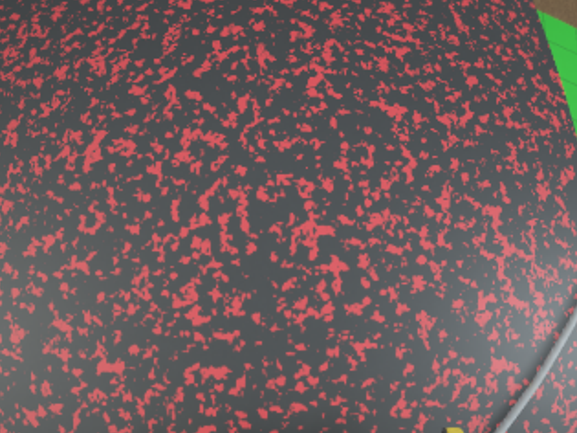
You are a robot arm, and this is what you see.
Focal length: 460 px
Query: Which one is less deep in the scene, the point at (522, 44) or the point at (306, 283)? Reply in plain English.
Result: I'd say the point at (306, 283).
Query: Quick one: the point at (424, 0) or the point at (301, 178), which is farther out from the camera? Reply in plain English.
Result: That would be the point at (424, 0).
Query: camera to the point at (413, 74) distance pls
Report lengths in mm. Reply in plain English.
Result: 170 mm from the camera.
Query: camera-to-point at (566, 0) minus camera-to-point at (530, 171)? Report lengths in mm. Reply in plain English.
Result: About 1200 mm.
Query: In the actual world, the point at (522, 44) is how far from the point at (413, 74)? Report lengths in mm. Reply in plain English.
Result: It's about 65 mm.
